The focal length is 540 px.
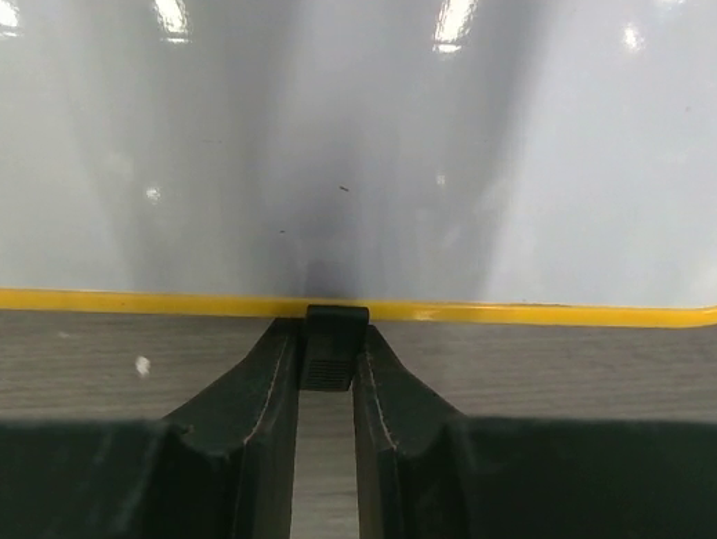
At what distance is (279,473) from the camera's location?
7.8 centimetres

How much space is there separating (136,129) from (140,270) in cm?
3.8

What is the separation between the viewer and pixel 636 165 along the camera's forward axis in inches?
6.13

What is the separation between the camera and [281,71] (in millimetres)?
139

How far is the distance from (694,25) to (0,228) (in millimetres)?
195

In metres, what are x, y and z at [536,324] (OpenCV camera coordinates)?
(0.052, 0.016, 0.159)

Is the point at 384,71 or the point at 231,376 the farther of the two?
the point at 384,71

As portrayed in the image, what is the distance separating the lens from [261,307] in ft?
0.492

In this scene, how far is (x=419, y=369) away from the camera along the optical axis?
157 mm

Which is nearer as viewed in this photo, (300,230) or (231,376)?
(231,376)

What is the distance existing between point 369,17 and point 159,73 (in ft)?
0.182

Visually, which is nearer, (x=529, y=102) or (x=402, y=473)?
(x=402, y=473)

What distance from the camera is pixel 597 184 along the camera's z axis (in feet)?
0.511

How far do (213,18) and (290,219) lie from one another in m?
0.054

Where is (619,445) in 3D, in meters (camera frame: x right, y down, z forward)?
(0.016, 0.011, 0.034)

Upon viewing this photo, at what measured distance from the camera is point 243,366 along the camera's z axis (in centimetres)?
10.6

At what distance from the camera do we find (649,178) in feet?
0.516
